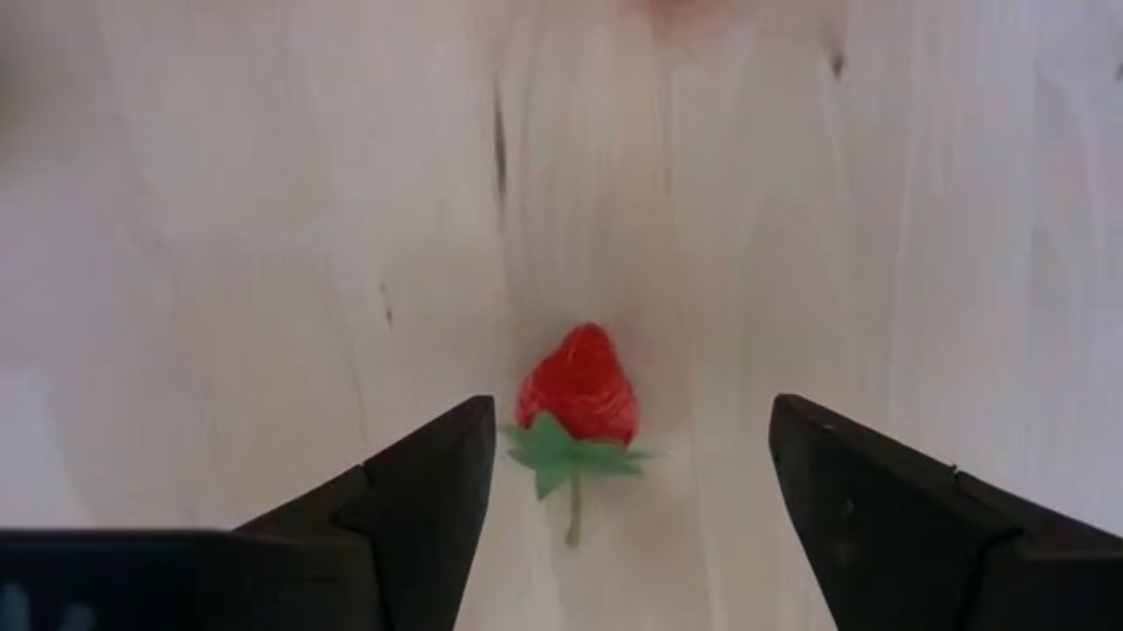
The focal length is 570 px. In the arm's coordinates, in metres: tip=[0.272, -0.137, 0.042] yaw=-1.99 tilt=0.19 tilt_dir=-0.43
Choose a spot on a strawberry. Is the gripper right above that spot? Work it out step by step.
Strawberry: at (574, 428)
Going straight down, the gripper lands at: (608, 378)
Gap right in the picture ≈ -0.008 m
Gap up in the picture ≈ -0.011 m
Picture right, in the arm's axes = (cos(yaw), sin(yaw)) = (cos(-1.99), sin(-1.99)) = (-0.407, -0.913)
Picture up, in the arm's axes = (-sin(yaw), cos(yaw)) = (0.913, -0.407)
Move = gap right * picture right + gap up * picture up = -0.008 * (-0.407, -0.913) + (-0.011) * (0.913, -0.407) = (-0.007, 0.012) m
Target = tip + move = (0.272, -0.137) + (-0.007, 0.012) = (0.265, -0.125) m
Distance to move = sqrt((-0.007)^2 + 0.012^2) = 0.014 m
Lined up (within 0.02 m)? 0.014 < 0.02, so yes
